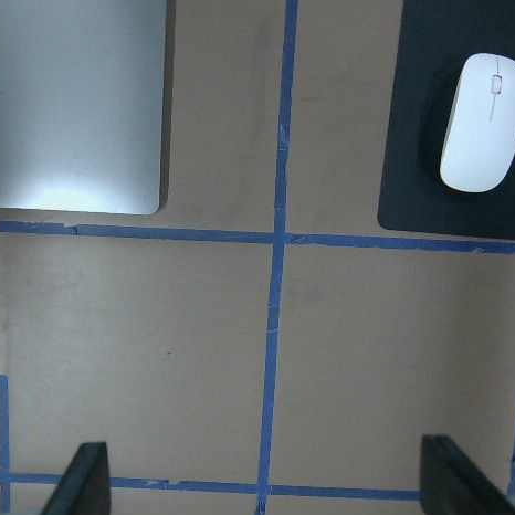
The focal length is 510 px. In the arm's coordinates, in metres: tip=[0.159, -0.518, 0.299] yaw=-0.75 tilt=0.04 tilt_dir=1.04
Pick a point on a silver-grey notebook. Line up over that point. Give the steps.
Silver-grey notebook: pixel (11, 104)
Going straight down, the gripper lands at: (240, 304)
Offset right in the image: about -0.190 m
Offset up in the image: about 0.177 m
Image right, in the arm's axes = (cos(yaw), sin(yaw)) = (cos(-0.75), sin(-0.75)) = (0.732, -0.682)
Image up, in the arm's axes = (-sin(yaw), cos(yaw)) = (0.682, 0.732)
Move = offset right * image right + offset up * image up = -0.190 * (0.732, -0.682) + 0.177 * (0.682, 0.732) = (-0.018, 0.259) m
Target = tip + move = (0.159, -0.518) + (-0.018, 0.259) = (0.141, -0.259) m
Distance to move = sqrt((-0.018)^2 + 0.259^2) = 0.260 m
Lined up already (within 0.02 m)? 0.260 >= 0.02, so no
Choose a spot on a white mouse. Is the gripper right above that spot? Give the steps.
White mouse: pixel (487, 115)
Going straight down, the gripper lands at: (240, 304)
Offset right in the image: about 0.202 m
Offset up in the image: about 0.156 m
Image right, in the arm's axes = (cos(yaw), sin(yaw)) = (cos(-0.75), sin(-0.75)) = (0.732, -0.682)
Image up, in the arm's axes = (-sin(yaw), cos(yaw)) = (0.682, 0.732)
Move = offset right * image right + offset up * image up = 0.202 * (0.732, -0.682) + 0.156 * (0.682, 0.732) = (0.254, -0.024) m
Target = tip + move = (0.159, -0.518) + (0.254, -0.024) = (0.413, -0.542) m
Distance to move = sqrt(0.254^2 + (-0.024)^2) = 0.255 m
Lined up (within 0.02 m)? 0.255 >= 0.02, so no
